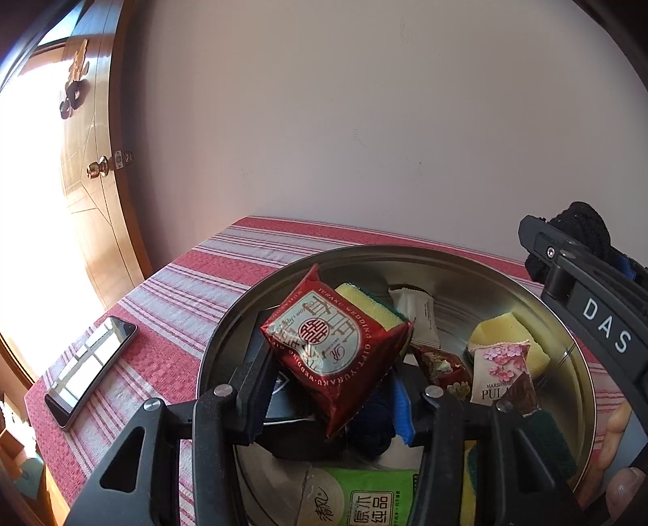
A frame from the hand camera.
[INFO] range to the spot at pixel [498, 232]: 39 centimeters
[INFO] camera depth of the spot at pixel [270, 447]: 11 centimeters
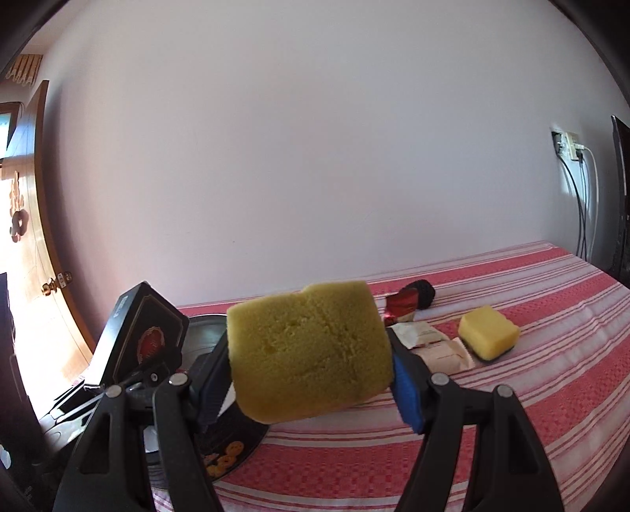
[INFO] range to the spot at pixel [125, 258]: 53 centimeters
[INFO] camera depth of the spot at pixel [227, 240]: 49 centimeters
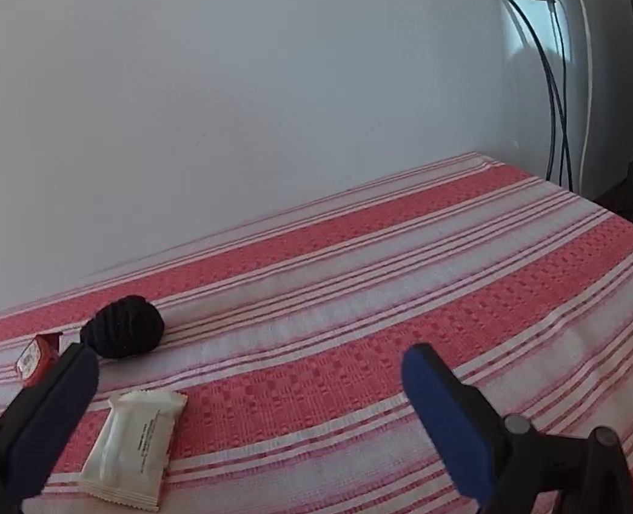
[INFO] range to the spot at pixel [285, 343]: 23 centimeters
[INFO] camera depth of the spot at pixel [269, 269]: 31 centimeters
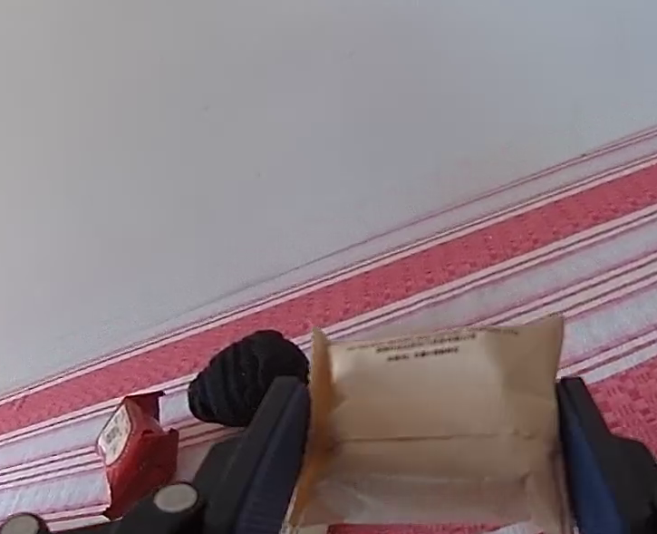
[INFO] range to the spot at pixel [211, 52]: 36 centimeters
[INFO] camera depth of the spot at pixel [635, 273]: 25 centimeters
